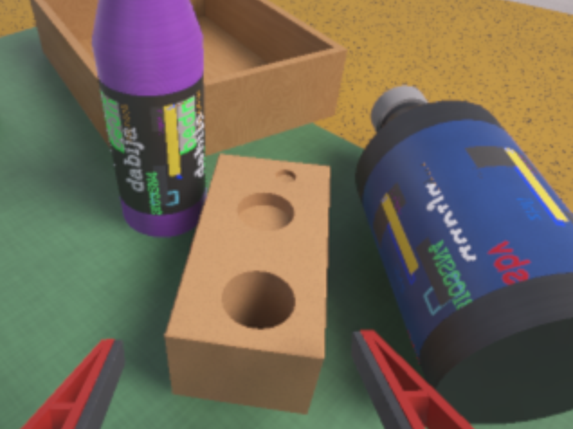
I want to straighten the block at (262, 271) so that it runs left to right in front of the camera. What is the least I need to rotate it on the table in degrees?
roughly 86 degrees
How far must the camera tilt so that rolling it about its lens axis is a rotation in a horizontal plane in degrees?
roughly 48 degrees
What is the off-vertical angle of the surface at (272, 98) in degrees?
roughly 0 degrees
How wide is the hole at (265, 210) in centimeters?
roughly 2.4 cm
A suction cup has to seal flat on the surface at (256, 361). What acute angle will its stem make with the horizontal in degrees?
roughly 0 degrees
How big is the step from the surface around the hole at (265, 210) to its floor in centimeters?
roughly 0.7 cm
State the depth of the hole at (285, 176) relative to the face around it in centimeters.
roughly 0.3 cm
